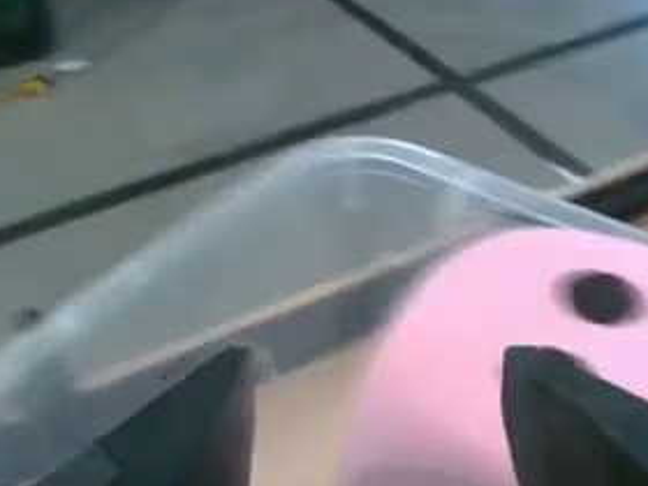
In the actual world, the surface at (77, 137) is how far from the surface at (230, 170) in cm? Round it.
52
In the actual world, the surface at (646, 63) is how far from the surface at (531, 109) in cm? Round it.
46
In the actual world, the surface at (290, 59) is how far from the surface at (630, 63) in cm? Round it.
107
